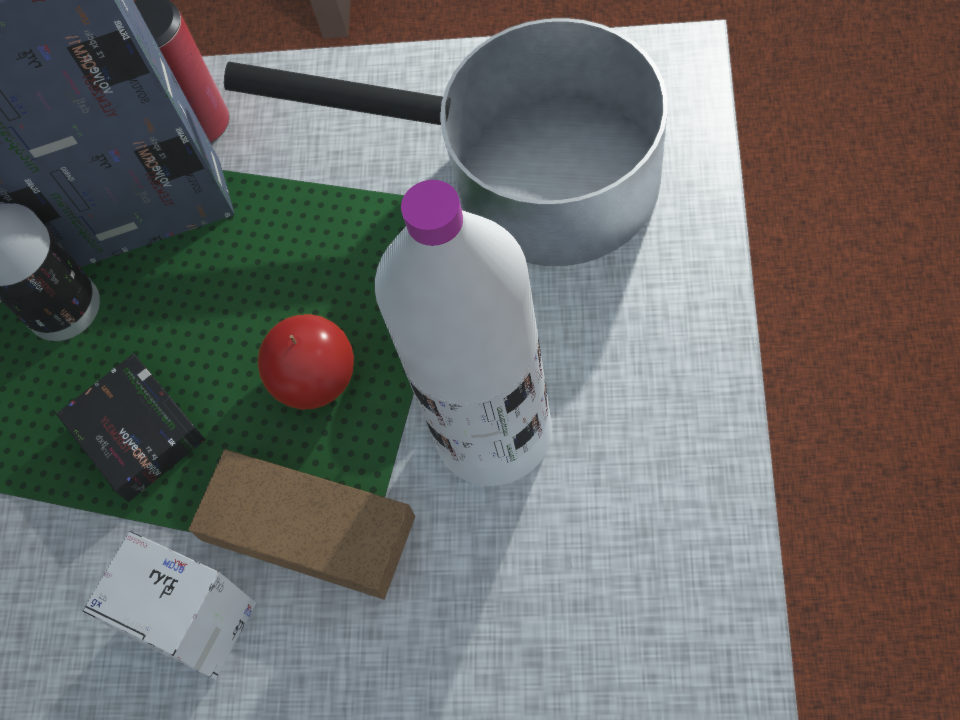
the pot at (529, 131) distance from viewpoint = 38.8 inches
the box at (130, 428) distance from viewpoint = 34.7 inches
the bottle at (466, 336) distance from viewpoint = 25.5 inches
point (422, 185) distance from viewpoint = 23.8 inches
